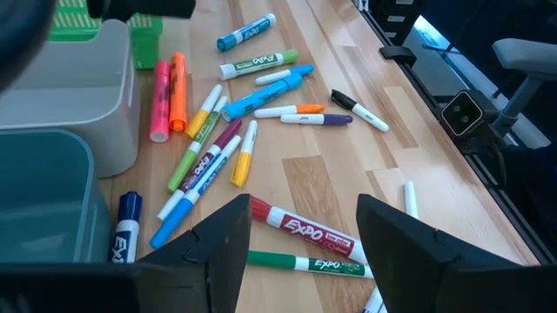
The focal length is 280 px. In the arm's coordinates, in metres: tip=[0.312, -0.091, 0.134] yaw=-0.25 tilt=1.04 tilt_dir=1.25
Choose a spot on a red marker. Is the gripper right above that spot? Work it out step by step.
Red marker: pixel (303, 228)
Where the gripper would land: (274, 300)
Offset right in the picture ≈ 0.023 m
Offset up in the picture ≈ 0.054 m
Picture right, in the arm's axes = (cos(yaw), sin(yaw)) = (cos(-0.25), sin(-0.25)) = (0.969, -0.247)
Picture up, in the arm's axes = (-sin(yaw), cos(yaw)) = (0.247, 0.969)
Move = offset right · picture right + offset up · picture up = 0.023 · (0.969, -0.247) + 0.054 · (0.247, 0.969) = (0.036, 0.047) m
Goal = tip + move = (0.312, -0.091) + (0.036, 0.047) = (0.348, -0.044) m
Distance to move = √(0.036² + 0.047²) = 0.059 m
Lined up (within 0.02 m)? 0.059 ≥ 0.02, so no
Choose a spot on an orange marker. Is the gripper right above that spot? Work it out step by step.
Orange marker: pixel (177, 91)
Where the gripper would land: (274, 300)
Offset right in the picture ≈ -0.115 m
Offset up in the picture ≈ 0.208 m
Picture right, in the arm's axes = (cos(yaw), sin(yaw)) = (cos(-0.25), sin(-0.25)) = (0.969, -0.247)
Picture up, in the arm's axes = (-sin(yaw), cos(yaw)) = (0.247, 0.969)
Move = offset right · picture right + offset up · picture up = -0.115 · (0.969, -0.247) + 0.208 · (0.247, 0.969) = (-0.060, 0.230) m
Goal = tip + move = (0.312, -0.091) + (-0.060, 0.230) = (0.252, 0.139) m
Distance to move = √((-0.060)² + 0.230²) = 0.238 m
Lined up (within 0.02 m)? 0.238 ≥ 0.02, so no
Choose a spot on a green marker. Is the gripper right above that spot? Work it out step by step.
Green marker: pixel (304, 263)
Where the gripper would land: (274, 300)
Offset right in the picture ≈ 0.023 m
Offset up in the picture ≈ 0.028 m
Picture right, in the arm's axes = (cos(yaw), sin(yaw)) = (cos(-0.25), sin(-0.25)) = (0.969, -0.247)
Picture up, in the arm's axes = (-sin(yaw), cos(yaw)) = (0.247, 0.969)
Move = offset right · picture right + offset up · picture up = 0.023 · (0.969, -0.247) + 0.028 · (0.247, 0.969) = (0.029, 0.021) m
Goal = tip + move = (0.312, -0.091) + (0.029, 0.021) = (0.341, -0.070) m
Distance to move = √(0.029² + 0.021²) = 0.036 m
Lined up (within 0.02 m)? 0.036 ≥ 0.02, so no
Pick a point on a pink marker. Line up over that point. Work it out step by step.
Pink marker: pixel (160, 99)
Where the gripper would land: (274, 300)
Offset right in the picture ≈ -0.129 m
Offset up in the picture ≈ 0.190 m
Picture right, in the arm's axes = (cos(yaw), sin(yaw)) = (cos(-0.25), sin(-0.25)) = (0.969, -0.247)
Picture up, in the arm's axes = (-sin(yaw), cos(yaw)) = (0.247, 0.969)
Move = offset right · picture right + offset up · picture up = -0.129 · (0.969, -0.247) + 0.190 · (0.247, 0.969) = (-0.078, 0.216) m
Goal = tip + move = (0.312, -0.091) + (-0.078, 0.216) = (0.234, 0.125) m
Distance to move = √((-0.078)² + 0.216²) = 0.230 m
Lined up already (within 0.02 m)? 0.230 ≥ 0.02, so no
